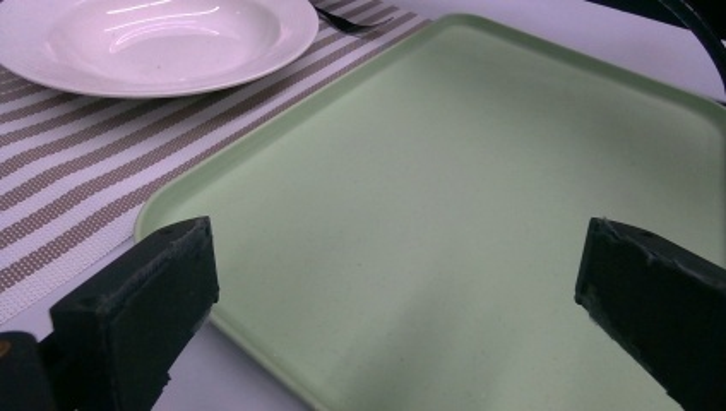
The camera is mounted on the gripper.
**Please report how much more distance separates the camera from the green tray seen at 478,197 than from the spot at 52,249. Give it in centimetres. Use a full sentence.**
The offset in depth of the green tray seen at 478,197 relative to the spot at 52,249 is 5.1 centimeters.

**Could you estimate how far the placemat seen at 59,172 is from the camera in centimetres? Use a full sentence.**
Along the camera's viewing axis, the placemat seen at 59,172 is 20.5 centimeters out.

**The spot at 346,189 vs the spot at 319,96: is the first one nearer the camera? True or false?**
true

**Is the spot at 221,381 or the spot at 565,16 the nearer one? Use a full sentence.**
Weighing the spot at 221,381 against the spot at 565,16 for camera distance, the nearer is the spot at 221,381.

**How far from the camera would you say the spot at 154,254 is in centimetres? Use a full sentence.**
Relative to the camera, the spot at 154,254 sits at a depth of 6.8 centimeters.

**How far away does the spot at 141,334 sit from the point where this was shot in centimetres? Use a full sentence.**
The camera is separated from the spot at 141,334 by 6.1 centimeters.

